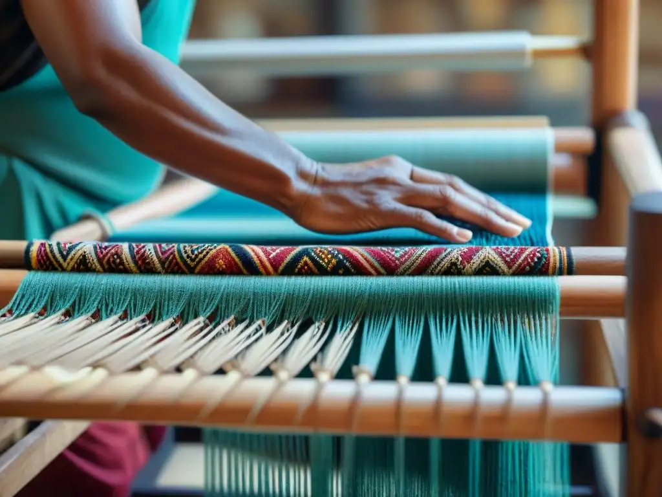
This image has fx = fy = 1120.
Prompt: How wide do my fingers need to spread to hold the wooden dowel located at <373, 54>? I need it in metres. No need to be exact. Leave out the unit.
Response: 0.04

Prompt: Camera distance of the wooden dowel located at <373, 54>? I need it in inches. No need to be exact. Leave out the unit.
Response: 51

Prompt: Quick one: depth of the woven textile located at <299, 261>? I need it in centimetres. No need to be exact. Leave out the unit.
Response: 85

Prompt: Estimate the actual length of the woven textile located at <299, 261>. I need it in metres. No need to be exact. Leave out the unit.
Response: 0.41

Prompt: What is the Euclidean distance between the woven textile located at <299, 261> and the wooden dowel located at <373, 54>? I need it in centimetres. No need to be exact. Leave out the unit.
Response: 51

